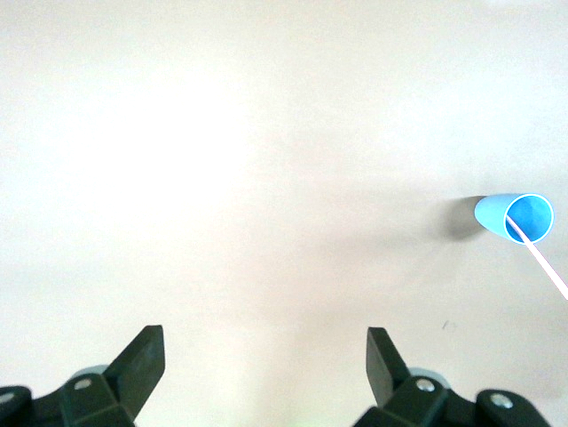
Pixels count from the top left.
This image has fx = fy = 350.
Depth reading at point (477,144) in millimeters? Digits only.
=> 605
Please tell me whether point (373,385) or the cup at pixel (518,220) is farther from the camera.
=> cup at pixel (518,220)
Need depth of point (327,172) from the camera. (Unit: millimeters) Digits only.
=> 609
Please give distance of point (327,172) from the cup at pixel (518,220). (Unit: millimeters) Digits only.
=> 338
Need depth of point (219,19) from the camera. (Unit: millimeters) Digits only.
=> 570
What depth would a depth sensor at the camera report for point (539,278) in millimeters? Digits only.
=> 643
